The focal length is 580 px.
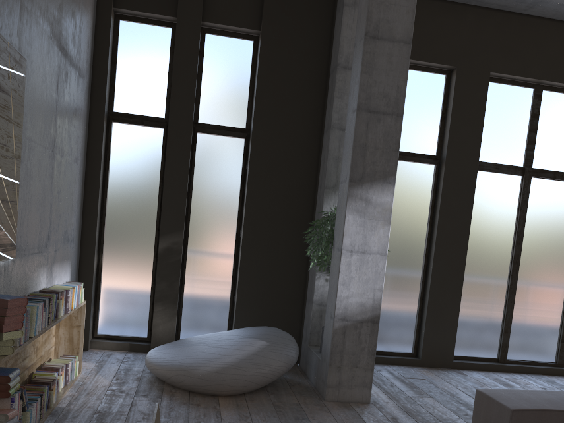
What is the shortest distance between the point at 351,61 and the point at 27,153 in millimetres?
4017

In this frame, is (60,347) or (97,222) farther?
(97,222)

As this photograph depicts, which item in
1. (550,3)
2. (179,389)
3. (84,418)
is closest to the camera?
(84,418)

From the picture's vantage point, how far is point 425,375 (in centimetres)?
763

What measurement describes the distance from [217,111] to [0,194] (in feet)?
13.4

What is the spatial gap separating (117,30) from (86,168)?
5.94ft

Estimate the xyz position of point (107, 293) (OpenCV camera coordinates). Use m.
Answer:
(-2.30, 1.08, 7.58)

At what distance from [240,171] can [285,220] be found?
3.02ft

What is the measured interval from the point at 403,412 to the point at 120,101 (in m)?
5.16

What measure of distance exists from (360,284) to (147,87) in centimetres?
386

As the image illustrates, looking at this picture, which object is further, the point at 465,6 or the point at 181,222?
the point at 465,6

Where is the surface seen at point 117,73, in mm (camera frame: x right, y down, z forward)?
(-2099, -1737, 7679)

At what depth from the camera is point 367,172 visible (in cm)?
607

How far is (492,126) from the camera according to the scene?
8.64 m

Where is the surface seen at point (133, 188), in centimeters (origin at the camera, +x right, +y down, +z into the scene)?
(-194, -29, 767)

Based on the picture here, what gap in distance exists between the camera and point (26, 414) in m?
4.08

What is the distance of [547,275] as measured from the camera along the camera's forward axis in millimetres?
8733

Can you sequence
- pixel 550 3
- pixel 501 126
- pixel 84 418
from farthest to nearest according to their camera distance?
pixel 501 126
pixel 550 3
pixel 84 418

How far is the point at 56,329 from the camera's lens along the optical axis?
609cm

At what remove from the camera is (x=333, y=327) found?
235 inches

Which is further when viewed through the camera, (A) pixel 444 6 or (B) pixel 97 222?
(A) pixel 444 6

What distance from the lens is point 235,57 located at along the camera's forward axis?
791cm

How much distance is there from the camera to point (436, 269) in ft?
27.1
